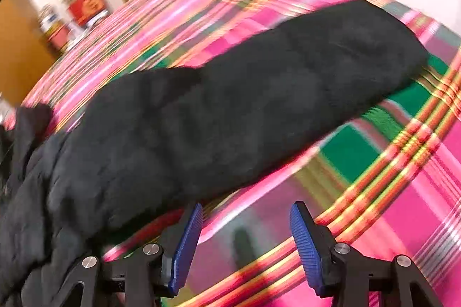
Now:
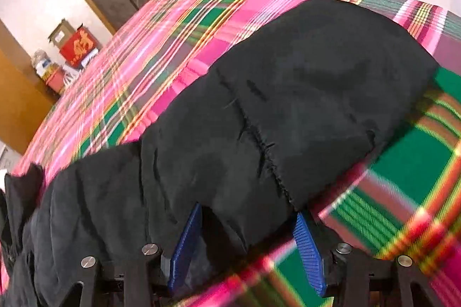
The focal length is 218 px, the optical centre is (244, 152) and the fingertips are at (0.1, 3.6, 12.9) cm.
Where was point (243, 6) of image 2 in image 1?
out of view
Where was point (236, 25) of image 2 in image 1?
[286, 1]
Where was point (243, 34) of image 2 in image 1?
[294, 10]
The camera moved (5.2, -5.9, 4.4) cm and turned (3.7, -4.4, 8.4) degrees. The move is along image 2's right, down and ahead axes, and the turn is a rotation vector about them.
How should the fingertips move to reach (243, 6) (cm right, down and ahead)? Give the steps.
Same point in image 1: out of view, so can't triangulate
Depth ≈ 20.9 cm
Right of the camera ≈ -0.1 cm
Down from the camera ≈ -16.8 cm
Offset = (right, down, depth) - fingertips = (-0.1, -16.8, 20.9) - (0.1, 3.6, 12.9) = (-0.2, -20.4, 8.0) cm
Between the fingers? no
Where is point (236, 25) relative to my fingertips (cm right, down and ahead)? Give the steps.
Same point in image 1: (286, 1)
Lens distortion: too large to triangulate
Depth ≈ 19.8 cm
Right of the camera ≈ -0.8 cm
Down from the camera ≈ -13.3 cm
Offset = (right, down, depth) - fingertips = (-0.8, -13.3, 19.8) - (0.1, 3.6, 12.9) = (-0.9, -16.9, 6.9) cm
Between the fingers? no
